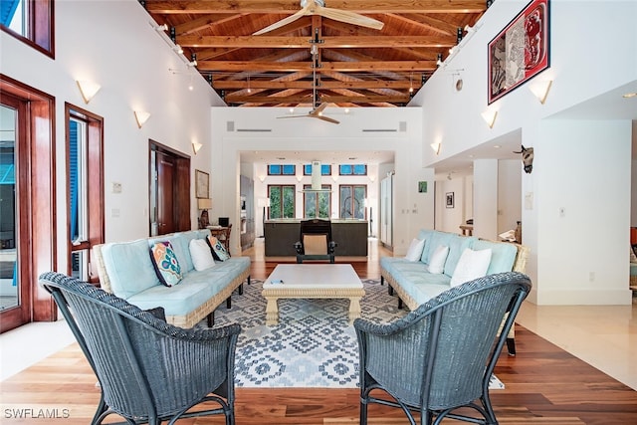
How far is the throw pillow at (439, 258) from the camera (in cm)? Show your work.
Opposite edges: (442, 245), (434, 274)
Real size ≈ 32.2 cm
Size in the image = √((442 - 434)² + (274 - 245)²) = 30 px
Focal length ≈ 340 px
Depth = focal length · real size / size in the image = 340 · 32.2 / 30 = 364.9 cm
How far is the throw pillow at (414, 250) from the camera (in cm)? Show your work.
Opposite edges: (419, 239), (411, 261)
Real size ≈ 32.2 cm
Size in the image = √((419 - 411)² + (261 - 239)²) = 23 px
Depth = focal length · real size / size in the image = 340 · 32.2 / 23 = 476.0 cm
